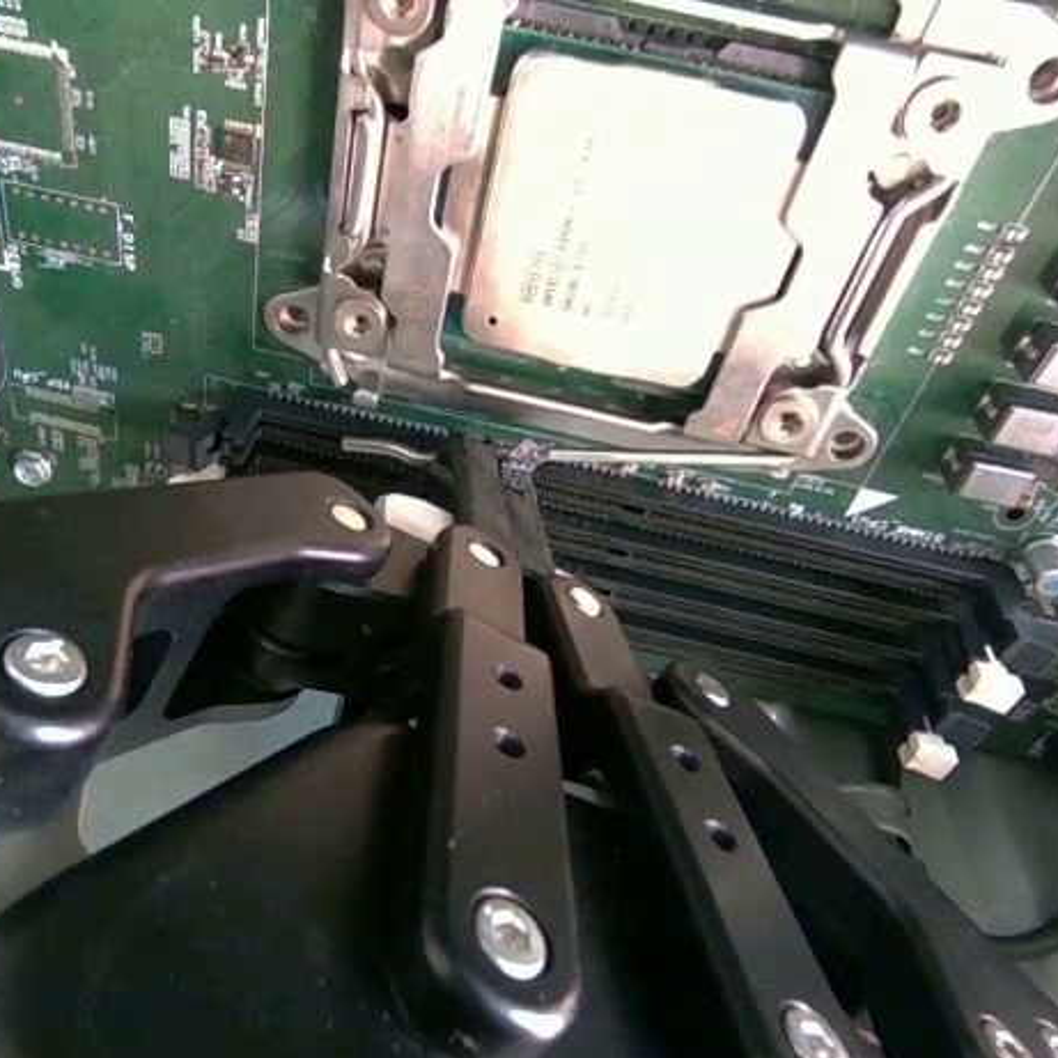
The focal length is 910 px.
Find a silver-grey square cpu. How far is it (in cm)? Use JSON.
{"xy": [639, 219], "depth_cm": 12.5}
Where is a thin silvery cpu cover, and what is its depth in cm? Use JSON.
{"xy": [398, 219], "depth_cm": 13.2}
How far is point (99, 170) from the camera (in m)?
0.143
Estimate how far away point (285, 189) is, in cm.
13.9
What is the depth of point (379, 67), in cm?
12.3
